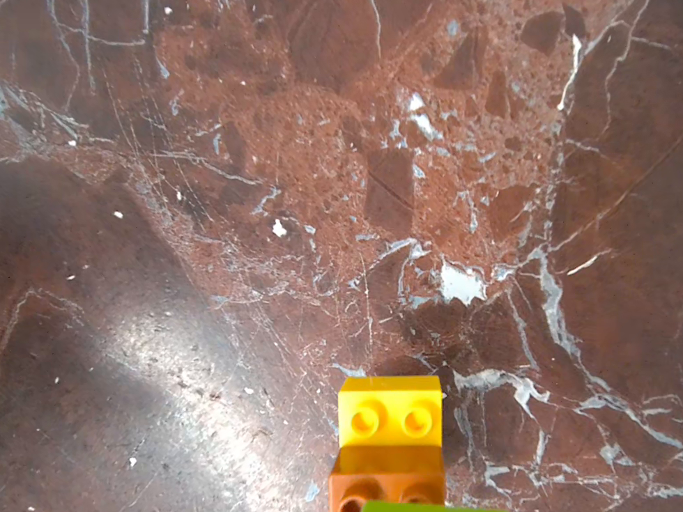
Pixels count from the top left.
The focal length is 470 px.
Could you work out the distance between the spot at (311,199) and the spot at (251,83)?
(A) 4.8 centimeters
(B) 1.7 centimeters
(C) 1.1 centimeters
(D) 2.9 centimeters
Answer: A
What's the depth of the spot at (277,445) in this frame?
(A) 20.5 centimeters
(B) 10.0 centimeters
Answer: A
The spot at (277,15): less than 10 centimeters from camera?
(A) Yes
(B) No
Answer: B
